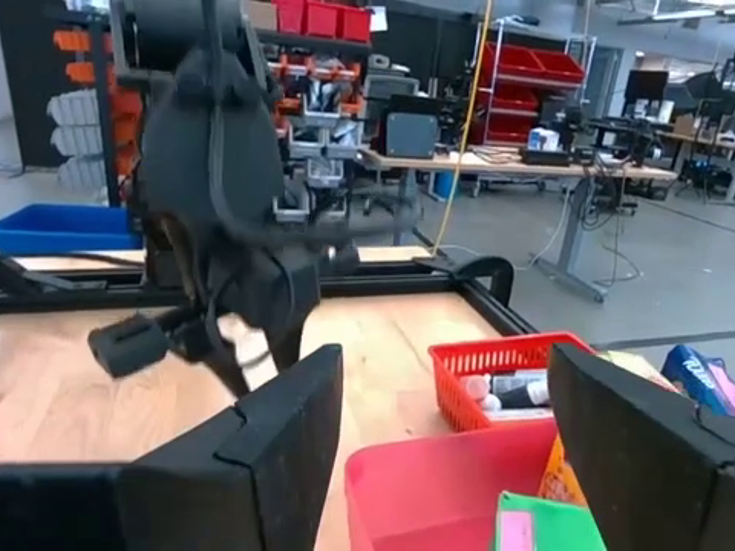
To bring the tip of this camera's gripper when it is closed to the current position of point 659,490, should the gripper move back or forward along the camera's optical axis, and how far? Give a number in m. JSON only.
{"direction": "back", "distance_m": 0.042}

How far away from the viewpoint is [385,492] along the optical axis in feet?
0.970

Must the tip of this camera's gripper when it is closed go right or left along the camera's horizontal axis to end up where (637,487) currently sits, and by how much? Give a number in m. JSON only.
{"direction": "right", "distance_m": 0.023}

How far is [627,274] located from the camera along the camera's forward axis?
10.578 ft

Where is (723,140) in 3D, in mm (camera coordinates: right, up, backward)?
(3951, 1508, -5238)

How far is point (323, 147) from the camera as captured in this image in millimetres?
2093

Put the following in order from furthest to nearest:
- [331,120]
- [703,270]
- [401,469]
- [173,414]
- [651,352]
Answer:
[703,270], [651,352], [331,120], [173,414], [401,469]

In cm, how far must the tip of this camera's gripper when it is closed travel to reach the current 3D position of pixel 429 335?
45.6

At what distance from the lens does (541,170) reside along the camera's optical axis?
2374 millimetres

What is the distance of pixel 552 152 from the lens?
250.4 centimetres

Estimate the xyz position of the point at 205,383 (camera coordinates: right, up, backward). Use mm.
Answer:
(-143, -96, -447)

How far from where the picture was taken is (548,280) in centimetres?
303.7

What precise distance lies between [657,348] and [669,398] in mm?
2654

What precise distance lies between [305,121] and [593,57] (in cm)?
414.0

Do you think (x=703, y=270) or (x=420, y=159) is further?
(x=703, y=270)

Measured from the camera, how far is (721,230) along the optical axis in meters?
4.546

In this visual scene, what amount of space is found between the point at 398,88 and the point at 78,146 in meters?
2.222

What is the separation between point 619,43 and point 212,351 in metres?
5.802

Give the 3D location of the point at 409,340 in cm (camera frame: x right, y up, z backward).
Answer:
(4.7, -7.1, -54.4)

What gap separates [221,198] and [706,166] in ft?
22.210

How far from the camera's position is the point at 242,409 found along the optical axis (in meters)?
0.074

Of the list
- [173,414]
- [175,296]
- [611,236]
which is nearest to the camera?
[173,414]

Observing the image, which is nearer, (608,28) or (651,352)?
(651,352)

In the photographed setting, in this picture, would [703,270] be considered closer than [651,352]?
No

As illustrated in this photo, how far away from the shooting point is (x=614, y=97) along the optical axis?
4.990 meters

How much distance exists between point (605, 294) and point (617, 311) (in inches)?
7.09

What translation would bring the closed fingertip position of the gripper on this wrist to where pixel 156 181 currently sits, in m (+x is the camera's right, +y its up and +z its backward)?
(-0.108, 0.060, -0.111)
